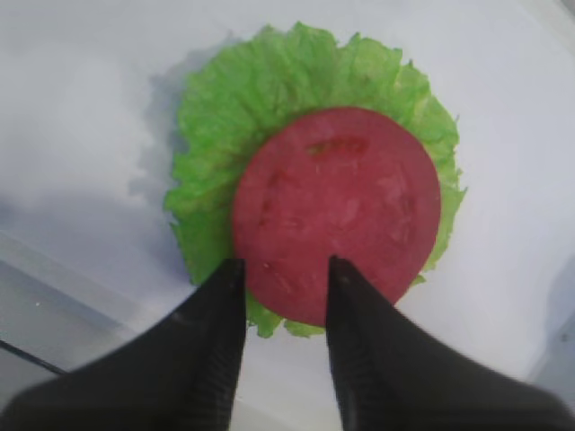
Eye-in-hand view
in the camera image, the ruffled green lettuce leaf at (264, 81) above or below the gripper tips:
above
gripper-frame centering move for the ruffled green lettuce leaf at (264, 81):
left: 0.8 cm; up: 5.1 cm
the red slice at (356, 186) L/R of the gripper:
right
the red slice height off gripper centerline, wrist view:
up: 2.1 cm
